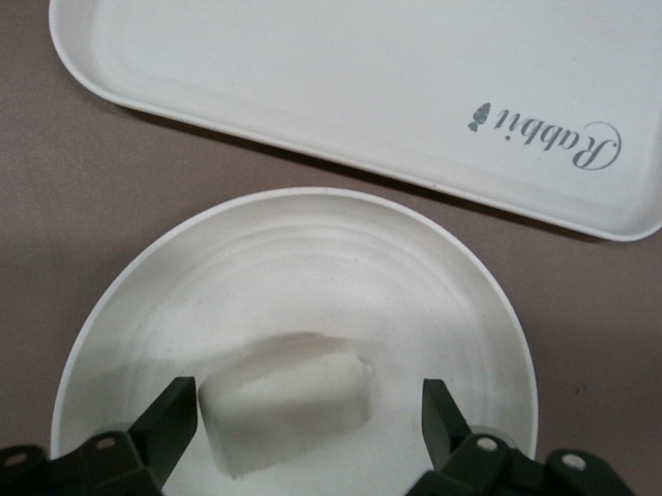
If the photo were rotated 180 degrees, which side would the tray at column 518, row 105 end up on, left or right? left
To centre the tray at column 518, row 105 in the shot, which way should the camera pan, left or right? right
